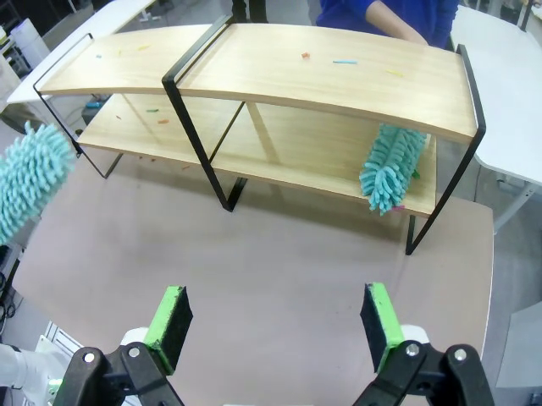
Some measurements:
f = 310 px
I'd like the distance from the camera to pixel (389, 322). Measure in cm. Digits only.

9.9

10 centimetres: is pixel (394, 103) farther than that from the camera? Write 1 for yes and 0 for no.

1

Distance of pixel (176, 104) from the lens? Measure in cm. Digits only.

41.7

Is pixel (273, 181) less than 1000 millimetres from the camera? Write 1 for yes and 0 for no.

1

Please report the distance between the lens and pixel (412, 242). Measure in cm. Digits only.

58.8

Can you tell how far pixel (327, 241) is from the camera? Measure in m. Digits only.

0.621

